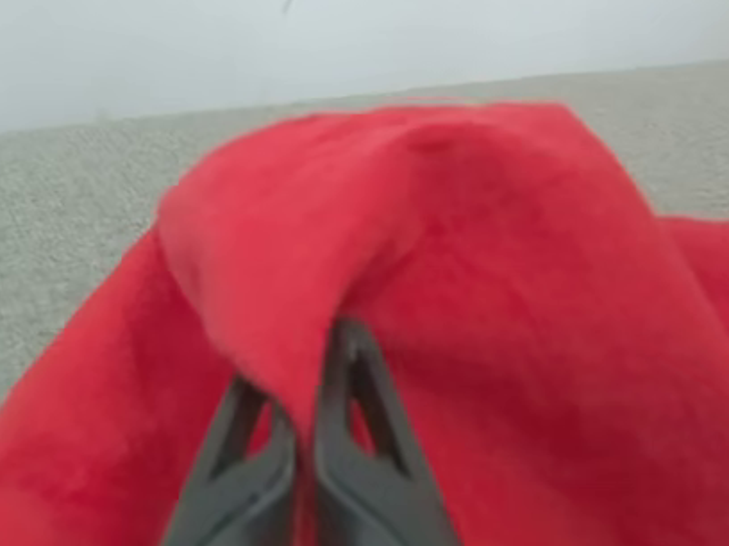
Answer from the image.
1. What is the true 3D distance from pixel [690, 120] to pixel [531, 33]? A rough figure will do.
20 centimeters
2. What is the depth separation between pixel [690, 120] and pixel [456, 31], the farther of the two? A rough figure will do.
14 centimeters
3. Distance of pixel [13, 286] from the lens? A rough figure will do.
24 centimeters
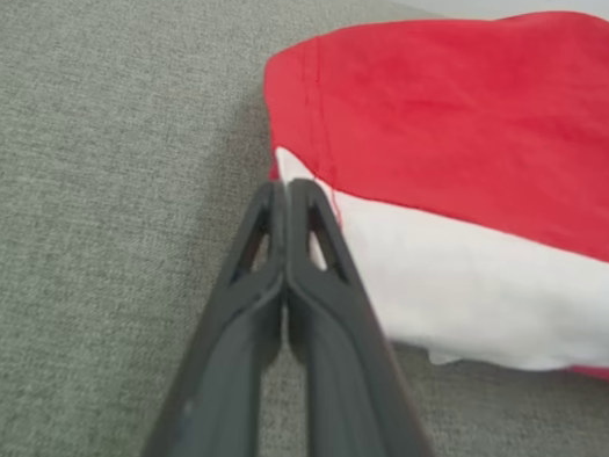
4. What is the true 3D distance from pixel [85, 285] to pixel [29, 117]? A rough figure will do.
6 centimeters
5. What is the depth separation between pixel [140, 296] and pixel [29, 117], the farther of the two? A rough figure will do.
3 centimeters
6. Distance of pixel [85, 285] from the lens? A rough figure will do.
14 centimeters
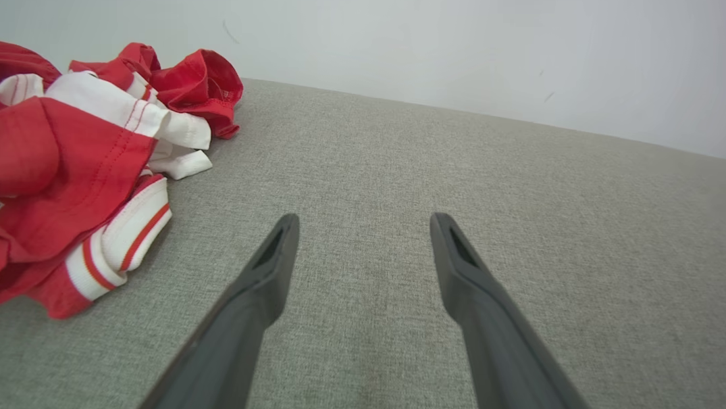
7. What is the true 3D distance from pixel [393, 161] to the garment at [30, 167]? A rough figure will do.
22 centimeters
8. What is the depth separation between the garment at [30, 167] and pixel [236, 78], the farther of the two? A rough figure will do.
17 centimeters
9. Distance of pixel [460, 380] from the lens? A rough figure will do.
15 centimeters
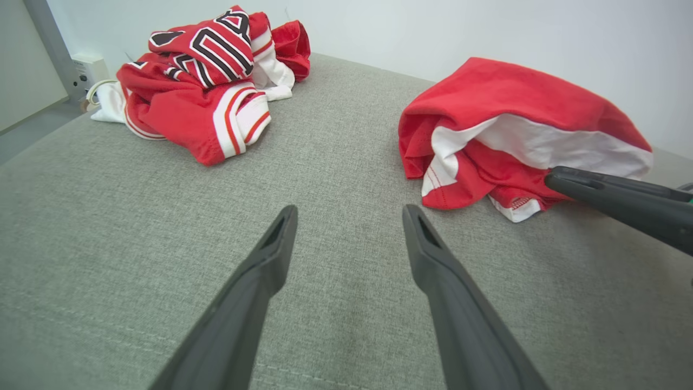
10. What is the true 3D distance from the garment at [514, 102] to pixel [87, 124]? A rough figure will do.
34 centimeters
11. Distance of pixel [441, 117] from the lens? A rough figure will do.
17 centimeters
